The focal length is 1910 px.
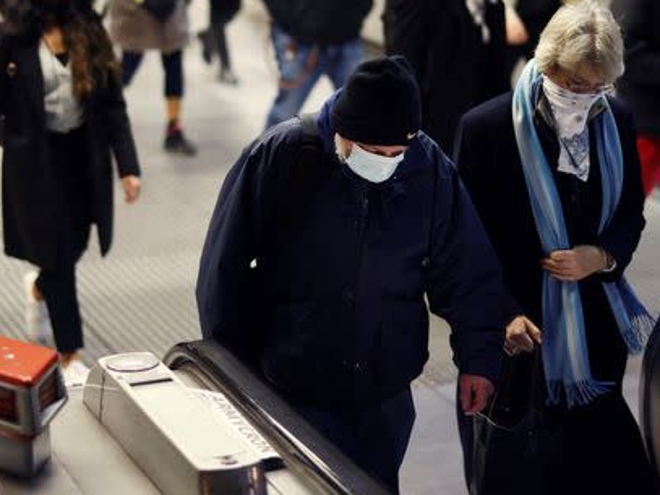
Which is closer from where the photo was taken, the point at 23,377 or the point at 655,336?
the point at 23,377

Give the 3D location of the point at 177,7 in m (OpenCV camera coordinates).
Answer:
(-0.86, -1.36, 10.76)

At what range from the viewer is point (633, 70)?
731 cm

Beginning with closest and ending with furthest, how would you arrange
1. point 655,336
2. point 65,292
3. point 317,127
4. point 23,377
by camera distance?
point 23,377, point 317,127, point 655,336, point 65,292

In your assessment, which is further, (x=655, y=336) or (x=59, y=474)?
(x=655, y=336)

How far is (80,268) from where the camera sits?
8.96 m

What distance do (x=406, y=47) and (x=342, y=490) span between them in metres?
4.33

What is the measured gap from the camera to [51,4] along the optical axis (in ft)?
21.9

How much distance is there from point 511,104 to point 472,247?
0.54 metres

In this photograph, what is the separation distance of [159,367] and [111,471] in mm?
251

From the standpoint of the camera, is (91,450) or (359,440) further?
(359,440)

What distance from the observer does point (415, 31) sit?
24.0 ft

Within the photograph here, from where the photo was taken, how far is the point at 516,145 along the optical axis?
480cm

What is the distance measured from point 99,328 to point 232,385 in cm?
425

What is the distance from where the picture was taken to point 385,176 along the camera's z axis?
427 centimetres

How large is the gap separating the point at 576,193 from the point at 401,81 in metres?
0.86

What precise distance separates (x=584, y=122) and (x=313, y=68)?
17.3 ft

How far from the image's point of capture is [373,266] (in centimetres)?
435

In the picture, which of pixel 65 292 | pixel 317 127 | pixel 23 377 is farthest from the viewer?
pixel 65 292

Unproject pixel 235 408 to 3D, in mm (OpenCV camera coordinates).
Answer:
(-180, 308, 3674)

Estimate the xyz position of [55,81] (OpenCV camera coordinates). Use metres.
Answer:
(-0.97, -0.59, 6.76)

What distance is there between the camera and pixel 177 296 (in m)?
8.41

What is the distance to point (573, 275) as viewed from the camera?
4793 mm
